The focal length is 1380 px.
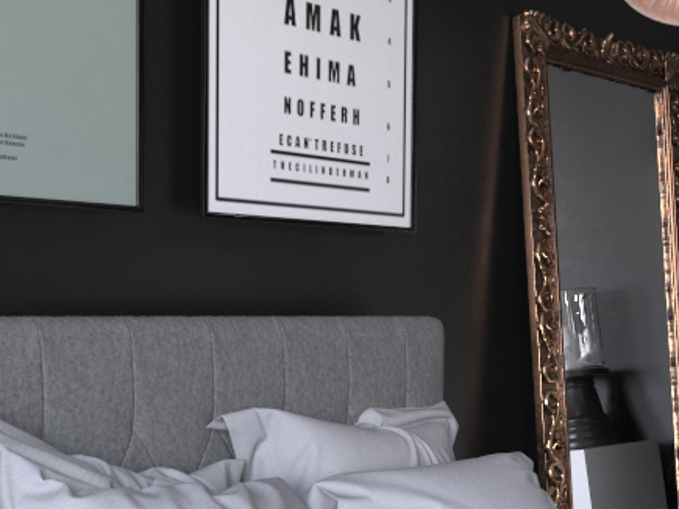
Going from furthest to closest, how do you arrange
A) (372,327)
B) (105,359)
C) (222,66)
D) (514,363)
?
(514,363)
(372,327)
(222,66)
(105,359)

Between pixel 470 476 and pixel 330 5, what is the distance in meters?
1.24

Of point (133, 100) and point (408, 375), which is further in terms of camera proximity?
point (408, 375)

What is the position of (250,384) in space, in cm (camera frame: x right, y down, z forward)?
(-19, 29, 302)

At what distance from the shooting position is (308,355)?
10.4ft

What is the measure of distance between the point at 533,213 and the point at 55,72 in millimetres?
1756

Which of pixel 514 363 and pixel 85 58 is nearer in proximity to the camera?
pixel 85 58

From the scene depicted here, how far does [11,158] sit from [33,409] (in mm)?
496

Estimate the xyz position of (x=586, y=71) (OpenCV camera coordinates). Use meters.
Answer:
(0.76, -0.56, 4.40)

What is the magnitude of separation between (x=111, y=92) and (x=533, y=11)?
167 centimetres

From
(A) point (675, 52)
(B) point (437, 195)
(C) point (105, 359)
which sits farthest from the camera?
(A) point (675, 52)

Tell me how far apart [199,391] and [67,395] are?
354 millimetres

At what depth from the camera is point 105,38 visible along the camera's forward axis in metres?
2.88

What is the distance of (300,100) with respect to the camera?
3350mm

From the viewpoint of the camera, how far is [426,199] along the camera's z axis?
383 cm

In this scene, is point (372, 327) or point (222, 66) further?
point (372, 327)

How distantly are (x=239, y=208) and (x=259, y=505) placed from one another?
92 cm

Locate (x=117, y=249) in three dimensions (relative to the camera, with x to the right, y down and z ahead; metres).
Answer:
(-0.47, -0.01, 2.95)

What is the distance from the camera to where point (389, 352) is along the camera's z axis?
3.42 meters

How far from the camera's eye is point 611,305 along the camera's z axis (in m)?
4.42

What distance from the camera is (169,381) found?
2.83 meters

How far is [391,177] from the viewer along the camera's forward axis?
3621 mm

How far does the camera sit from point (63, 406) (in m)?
2.61
